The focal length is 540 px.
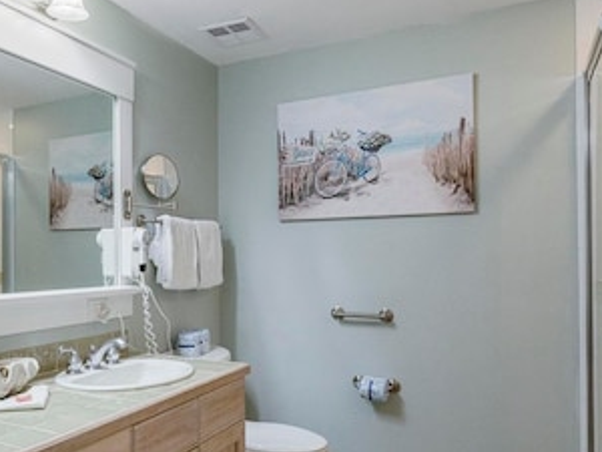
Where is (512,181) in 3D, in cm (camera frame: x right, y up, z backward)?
(88, 19, -264)

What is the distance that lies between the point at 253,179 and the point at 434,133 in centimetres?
92

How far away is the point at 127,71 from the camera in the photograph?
2.24 metres

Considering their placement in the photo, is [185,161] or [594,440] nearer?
[594,440]

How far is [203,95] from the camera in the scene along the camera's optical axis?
2.93 m

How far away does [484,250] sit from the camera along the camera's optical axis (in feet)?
8.72

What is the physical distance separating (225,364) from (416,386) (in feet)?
3.47

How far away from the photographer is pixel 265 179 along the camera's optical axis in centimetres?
297

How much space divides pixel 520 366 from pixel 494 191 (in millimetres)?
767

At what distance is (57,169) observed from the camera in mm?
1931

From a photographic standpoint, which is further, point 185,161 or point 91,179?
point 185,161

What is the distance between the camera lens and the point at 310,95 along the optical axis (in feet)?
9.55

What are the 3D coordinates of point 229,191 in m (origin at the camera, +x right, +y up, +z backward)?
(-0.43, 0.19, -3.04)

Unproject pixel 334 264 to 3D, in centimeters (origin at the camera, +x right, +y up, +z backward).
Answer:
(14, -20, -285)

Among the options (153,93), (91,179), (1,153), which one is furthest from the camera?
(153,93)

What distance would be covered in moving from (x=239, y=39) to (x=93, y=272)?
4.55 feet

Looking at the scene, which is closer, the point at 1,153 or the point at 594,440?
the point at 1,153

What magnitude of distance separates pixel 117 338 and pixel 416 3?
6.30ft

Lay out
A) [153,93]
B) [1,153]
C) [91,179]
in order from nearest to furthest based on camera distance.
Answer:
[1,153] < [91,179] < [153,93]

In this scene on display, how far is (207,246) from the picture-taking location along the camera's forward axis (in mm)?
2646

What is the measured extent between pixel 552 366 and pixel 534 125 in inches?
40.4

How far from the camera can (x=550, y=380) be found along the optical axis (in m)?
2.55

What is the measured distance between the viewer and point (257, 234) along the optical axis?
2.98 meters
